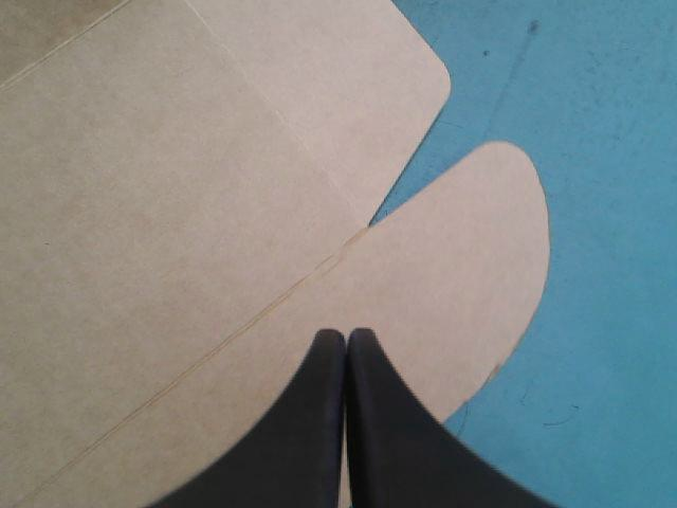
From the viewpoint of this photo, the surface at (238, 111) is 12.1 inches away.
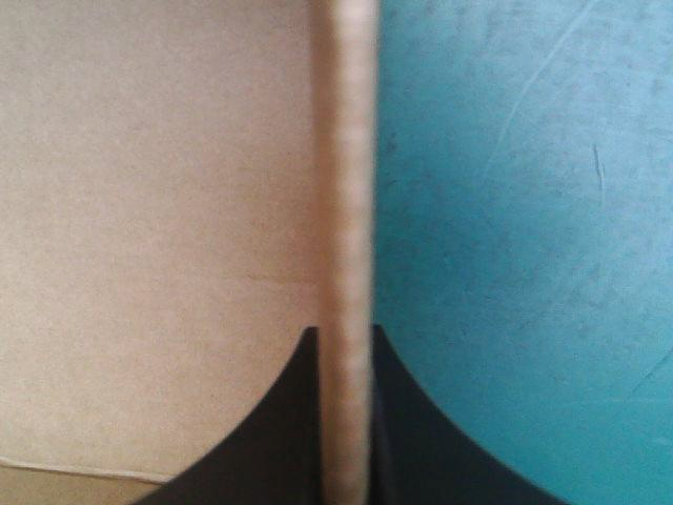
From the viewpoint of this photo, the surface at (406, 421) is 3.1 inches away.
